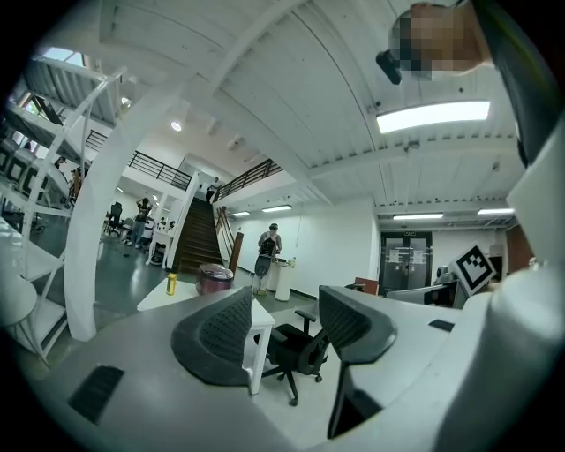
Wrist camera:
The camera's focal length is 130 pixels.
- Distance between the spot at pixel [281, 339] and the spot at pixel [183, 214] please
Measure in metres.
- approx 2.971 metres
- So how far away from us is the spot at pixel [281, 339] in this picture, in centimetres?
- About 74.6 centimetres from the camera.
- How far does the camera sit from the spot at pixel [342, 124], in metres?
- The spot at pixel [342, 124] sits about 1.396 metres away.
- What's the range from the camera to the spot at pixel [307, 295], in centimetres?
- 301.2 centimetres.
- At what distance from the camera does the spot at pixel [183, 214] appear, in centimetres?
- 247.5 centimetres.
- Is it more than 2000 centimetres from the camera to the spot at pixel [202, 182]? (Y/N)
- N
